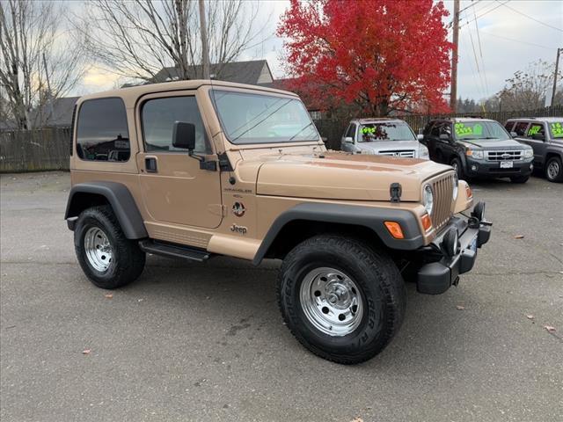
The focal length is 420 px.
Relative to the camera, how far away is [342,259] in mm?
2895

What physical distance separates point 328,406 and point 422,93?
39.3 ft

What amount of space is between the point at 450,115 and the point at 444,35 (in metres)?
5.78

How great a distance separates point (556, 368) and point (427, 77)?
10871mm

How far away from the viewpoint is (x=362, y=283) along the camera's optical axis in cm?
286

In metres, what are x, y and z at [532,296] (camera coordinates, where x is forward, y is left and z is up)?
(4.11, -2.47, -0.84)

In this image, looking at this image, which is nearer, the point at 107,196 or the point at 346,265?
the point at 346,265

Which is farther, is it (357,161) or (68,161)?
(68,161)

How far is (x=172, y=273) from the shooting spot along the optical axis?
16.7 ft

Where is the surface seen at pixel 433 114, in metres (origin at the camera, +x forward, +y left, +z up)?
(16.77, -6.10, 3.87)

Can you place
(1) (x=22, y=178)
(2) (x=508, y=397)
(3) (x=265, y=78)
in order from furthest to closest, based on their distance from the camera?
(3) (x=265, y=78), (1) (x=22, y=178), (2) (x=508, y=397)

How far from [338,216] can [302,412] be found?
1.28 meters

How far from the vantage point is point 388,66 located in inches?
483

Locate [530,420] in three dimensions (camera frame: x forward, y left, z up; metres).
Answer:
(2.45, -1.46, -1.23)

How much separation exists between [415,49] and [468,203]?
9275mm

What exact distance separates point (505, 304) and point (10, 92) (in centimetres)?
1964

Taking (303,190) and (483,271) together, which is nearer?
(303,190)

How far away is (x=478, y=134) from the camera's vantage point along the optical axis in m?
11.1

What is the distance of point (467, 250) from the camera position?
3.23 meters

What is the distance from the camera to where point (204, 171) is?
360 cm

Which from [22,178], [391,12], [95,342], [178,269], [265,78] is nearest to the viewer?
[95,342]

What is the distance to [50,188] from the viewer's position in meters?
13.2

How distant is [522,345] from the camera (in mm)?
3244
